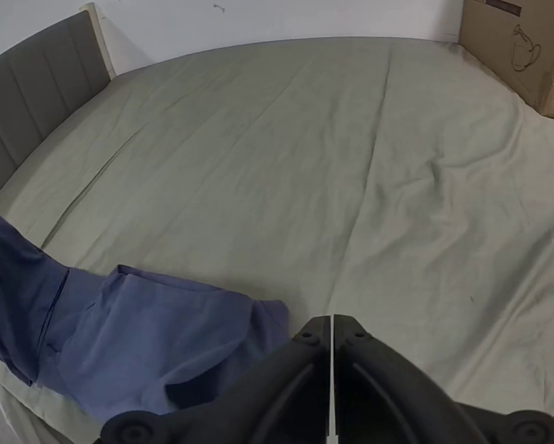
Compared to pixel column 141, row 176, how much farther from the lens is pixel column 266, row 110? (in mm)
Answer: 74 millimetres farther.
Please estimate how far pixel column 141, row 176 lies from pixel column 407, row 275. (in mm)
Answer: The distance is about 420 millimetres.
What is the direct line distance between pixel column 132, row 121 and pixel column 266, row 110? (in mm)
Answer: Roughly 352 millimetres.
